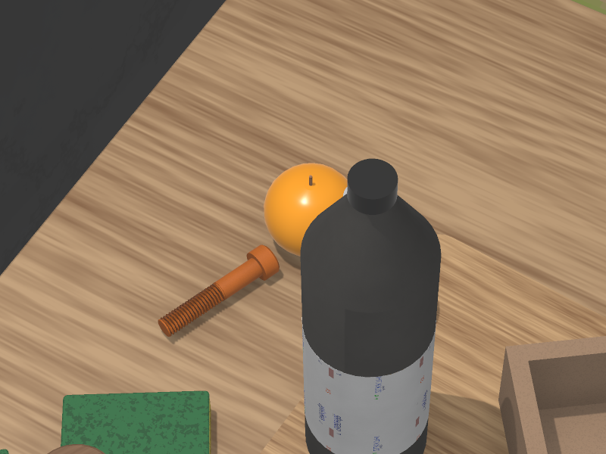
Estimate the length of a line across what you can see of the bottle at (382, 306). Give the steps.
True span ≈ 8.6 cm
Opposite edges: (301, 306), (436, 306)
Span in pixels = 436 - 301 = 135 px
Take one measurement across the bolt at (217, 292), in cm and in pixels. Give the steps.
True span ≈ 10.3 cm
Opposite edges: (162, 329), (273, 255)
Span in pixels = sqrt((273 - 162)^2 + (329 - 255)^2) = 133 px
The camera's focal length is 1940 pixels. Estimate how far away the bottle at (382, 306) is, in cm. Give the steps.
Depth = focal length * true span / span in pixels = 1940 * 8.6 / 135 = 123.6 cm
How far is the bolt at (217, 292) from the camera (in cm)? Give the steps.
Depth = focal length * true span / span in pixels = 1940 * 10.3 / 133 = 150.2 cm
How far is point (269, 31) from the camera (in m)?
1.623
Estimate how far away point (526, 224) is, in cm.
150.7
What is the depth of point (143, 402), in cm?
139.0
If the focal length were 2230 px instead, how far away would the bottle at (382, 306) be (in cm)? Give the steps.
Depth = focal length * true span / span in pixels = 2230 * 8.6 / 135 = 142.1 cm
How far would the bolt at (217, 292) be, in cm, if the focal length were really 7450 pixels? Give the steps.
Depth = focal length * true span / span in pixels = 7450 * 10.3 / 133 = 577.0 cm
